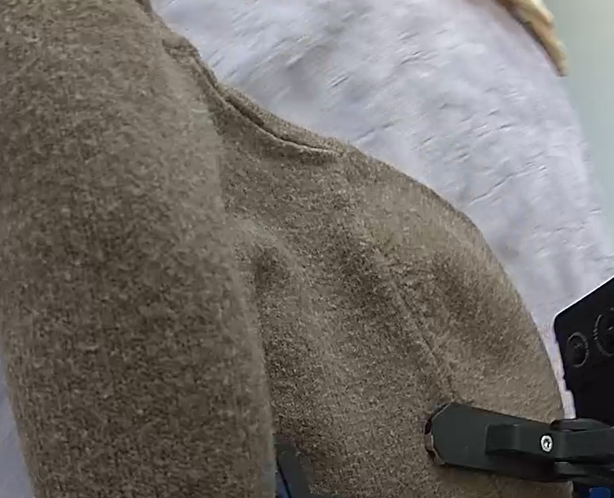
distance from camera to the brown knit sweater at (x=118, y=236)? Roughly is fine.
8 cm

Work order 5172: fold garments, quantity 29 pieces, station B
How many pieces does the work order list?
29 pieces

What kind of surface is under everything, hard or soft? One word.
soft

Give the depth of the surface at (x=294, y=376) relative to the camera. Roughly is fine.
15 cm

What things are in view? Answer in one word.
clothing

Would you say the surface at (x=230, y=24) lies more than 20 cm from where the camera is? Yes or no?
yes

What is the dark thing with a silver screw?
a gripper finger

